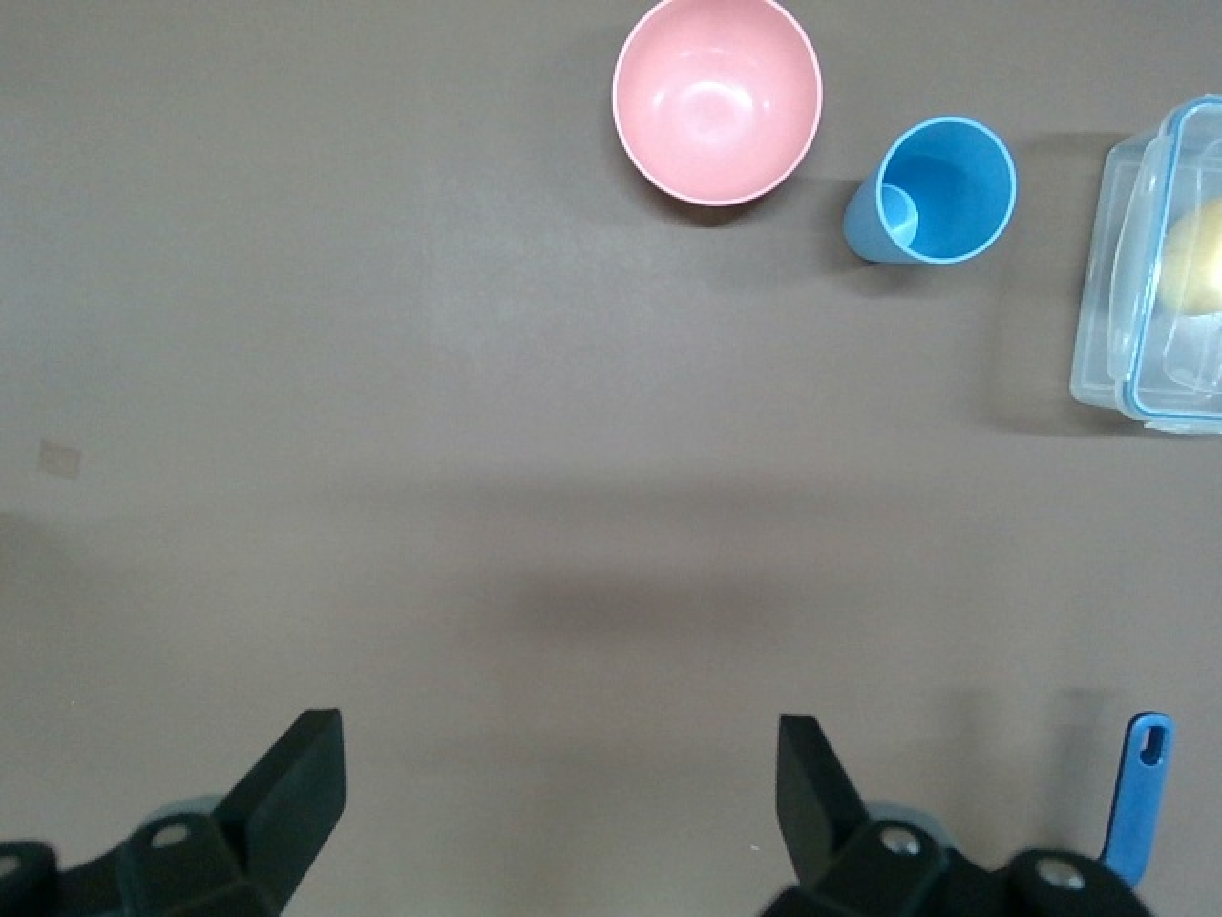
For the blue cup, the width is 9 cm.
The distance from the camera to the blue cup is 50 cm.
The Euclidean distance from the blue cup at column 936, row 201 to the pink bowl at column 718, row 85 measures 17 cm.
